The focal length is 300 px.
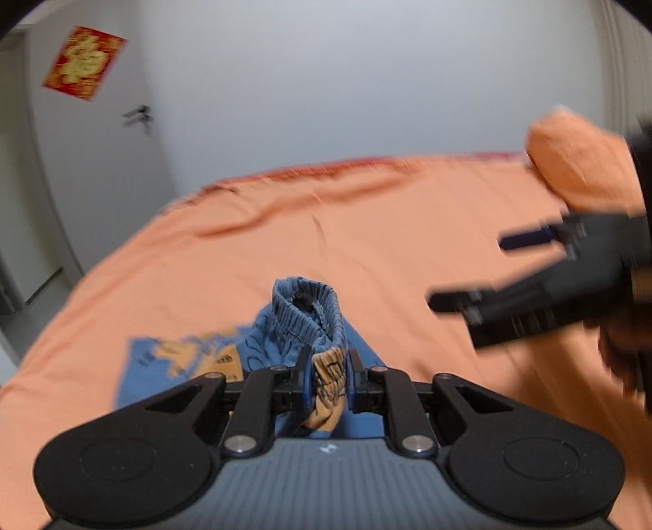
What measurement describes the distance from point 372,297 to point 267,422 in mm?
249

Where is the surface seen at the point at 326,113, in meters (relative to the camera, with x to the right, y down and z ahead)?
(-0.032, -0.918, 1.468)

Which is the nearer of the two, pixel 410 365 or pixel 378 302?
pixel 410 365

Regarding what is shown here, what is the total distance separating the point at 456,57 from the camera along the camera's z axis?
1.225 metres

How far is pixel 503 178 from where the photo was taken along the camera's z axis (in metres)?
0.587

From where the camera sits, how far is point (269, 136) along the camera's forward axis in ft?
5.076

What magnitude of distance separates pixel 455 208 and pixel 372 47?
1359 millimetres

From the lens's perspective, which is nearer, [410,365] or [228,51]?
[410,365]

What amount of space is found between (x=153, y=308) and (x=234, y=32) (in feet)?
5.537

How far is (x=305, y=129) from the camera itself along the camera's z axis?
152.4cm

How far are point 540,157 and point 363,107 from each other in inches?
45.68

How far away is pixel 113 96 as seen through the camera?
1166 mm

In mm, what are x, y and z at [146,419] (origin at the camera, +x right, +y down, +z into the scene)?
(-49, 36, 62)

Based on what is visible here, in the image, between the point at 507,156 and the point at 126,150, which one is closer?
the point at 507,156

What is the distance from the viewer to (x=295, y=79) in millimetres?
1362

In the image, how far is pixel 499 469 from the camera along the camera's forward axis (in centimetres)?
4.7

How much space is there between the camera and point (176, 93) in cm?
136.2

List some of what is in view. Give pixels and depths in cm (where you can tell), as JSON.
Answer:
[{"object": "blue pants", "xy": [304, 322]}, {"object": "orange bed", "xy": [367, 228], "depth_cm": 44.8}]
